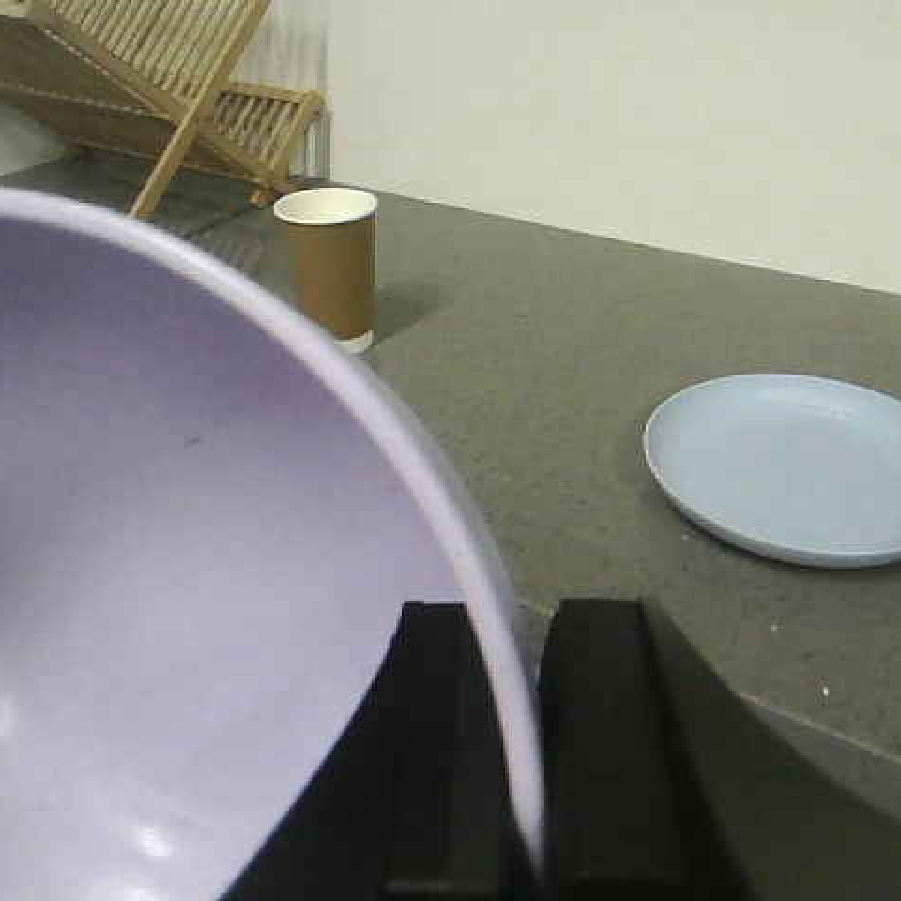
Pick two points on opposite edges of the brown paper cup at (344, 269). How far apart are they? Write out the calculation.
Physical span ≈ 7.0 cm
Endpoints: (294, 269), (375, 270)
Apparent span = sqrt((375 - 294)^2 + (270 - 269)^2) = 81 px
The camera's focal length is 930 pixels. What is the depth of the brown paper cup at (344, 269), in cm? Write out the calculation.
Distance from the camera = focal length * physical span / apparent span = 930 * 7.0 / 81 = 80.4 cm
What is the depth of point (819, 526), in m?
0.623
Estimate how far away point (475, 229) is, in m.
1.142
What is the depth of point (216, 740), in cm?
16.1
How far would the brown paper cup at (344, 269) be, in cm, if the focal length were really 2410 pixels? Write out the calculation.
Distance from the camera = focal length * physical span / apparent span = 2410 * 7.0 / 81 = 208.3 cm
